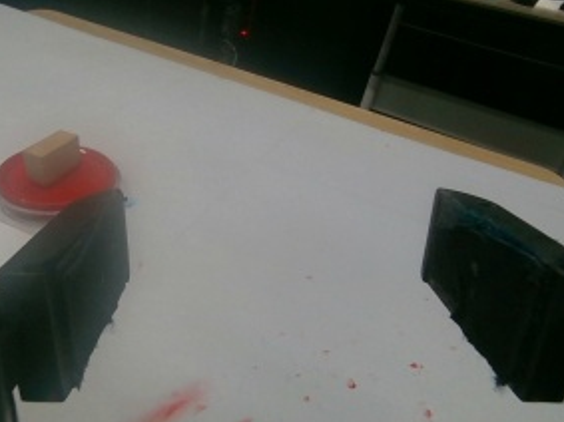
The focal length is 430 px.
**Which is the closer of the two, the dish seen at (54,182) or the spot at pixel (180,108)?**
dish seen at (54,182)

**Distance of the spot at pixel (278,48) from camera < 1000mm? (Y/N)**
N

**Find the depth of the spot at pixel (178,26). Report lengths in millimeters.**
1634

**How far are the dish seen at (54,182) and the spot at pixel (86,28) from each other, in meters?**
0.469

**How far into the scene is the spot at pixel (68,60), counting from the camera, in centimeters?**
47.3

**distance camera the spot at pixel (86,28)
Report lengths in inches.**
24.7

